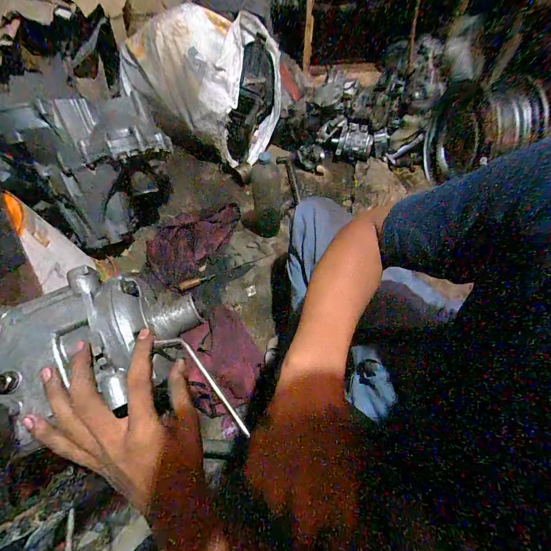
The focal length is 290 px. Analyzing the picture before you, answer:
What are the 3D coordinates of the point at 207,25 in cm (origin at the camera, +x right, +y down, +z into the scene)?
(-23.3, -85.6, 100.1)

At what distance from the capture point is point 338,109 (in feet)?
3.72

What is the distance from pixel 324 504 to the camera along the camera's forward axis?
0.35 meters

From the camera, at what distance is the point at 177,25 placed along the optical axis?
3.187 ft

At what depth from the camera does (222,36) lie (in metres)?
1.01

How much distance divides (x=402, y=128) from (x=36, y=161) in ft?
3.89

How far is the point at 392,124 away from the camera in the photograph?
3.633 feet

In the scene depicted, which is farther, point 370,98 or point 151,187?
point 370,98

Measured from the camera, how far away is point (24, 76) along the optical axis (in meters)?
1.00

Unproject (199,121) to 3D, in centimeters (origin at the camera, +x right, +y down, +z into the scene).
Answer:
(-27.3, -55.3, 105.4)

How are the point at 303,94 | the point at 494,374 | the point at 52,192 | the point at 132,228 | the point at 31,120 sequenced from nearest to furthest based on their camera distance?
1. the point at 494,374
2. the point at 31,120
3. the point at 52,192
4. the point at 132,228
5. the point at 303,94

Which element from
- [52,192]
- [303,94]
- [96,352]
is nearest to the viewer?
[96,352]

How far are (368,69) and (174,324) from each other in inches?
48.19

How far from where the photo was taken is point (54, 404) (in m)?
0.24

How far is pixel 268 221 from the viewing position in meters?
1.07

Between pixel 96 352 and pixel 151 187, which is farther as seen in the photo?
pixel 151 187

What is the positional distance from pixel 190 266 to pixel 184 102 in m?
0.58

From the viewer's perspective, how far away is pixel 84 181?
80.2 cm

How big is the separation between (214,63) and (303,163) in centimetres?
44.1

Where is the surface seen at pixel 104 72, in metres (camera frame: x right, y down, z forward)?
(-0.642, -0.761, 1.098)

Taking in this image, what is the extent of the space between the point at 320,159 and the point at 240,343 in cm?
74.8

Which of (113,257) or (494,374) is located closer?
(494,374)

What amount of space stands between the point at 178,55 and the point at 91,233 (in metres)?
0.65
